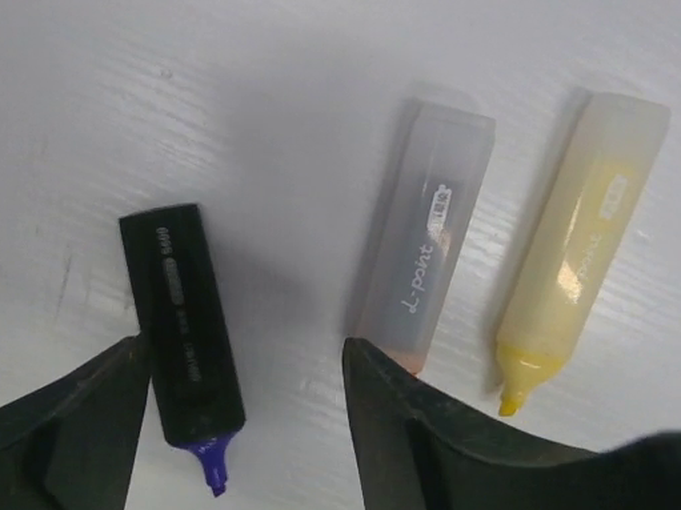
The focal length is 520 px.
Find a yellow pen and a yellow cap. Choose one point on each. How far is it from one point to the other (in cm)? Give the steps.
Yellow pen: pixel (619, 135), depth ≈ 14.7 cm
Yellow cap: pixel (527, 369), depth ≈ 16.3 cm
Difference in the image plane ≈ 7.2 cm
Depth difference = 16.3 − 14.7 = 1.6 cm
Distance = √(difference in the image plane² + depth difference²) = √(7.2² + 1.6²) = 7.4 cm
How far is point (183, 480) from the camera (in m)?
0.185
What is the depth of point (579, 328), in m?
0.161
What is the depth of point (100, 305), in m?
0.168
